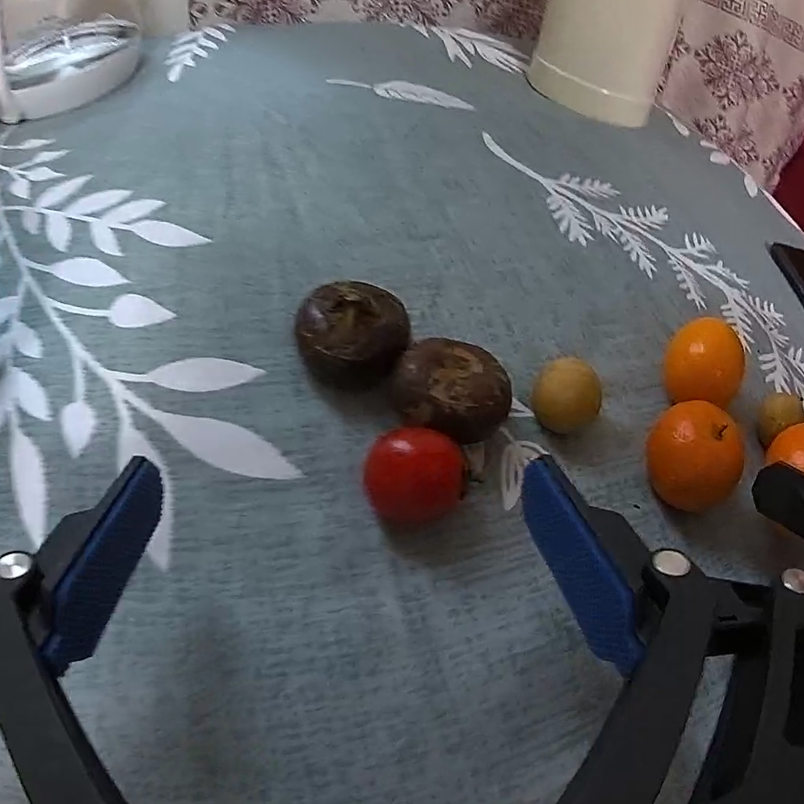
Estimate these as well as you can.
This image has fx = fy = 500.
Using the usual image convention with the origin at the top-left corner, which has a smaller row index: the cream flask or the red tomato located at (x=414, y=475)?
The cream flask.
The gripper is over the cream flask and must go to the red tomato located at (x=414, y=475). Which way across the image should it move, right or left?
Left.
If the red tomato located at (x=414, y=475) tows the cream flask behind it, which way is the pair heading in the image, left or right?
Left.
Sorting objects by depth in ascending order, with depth measured from the camera, which comes first, the red tomato located at (x=414, y=475) or the cream flask?
The red tomato.
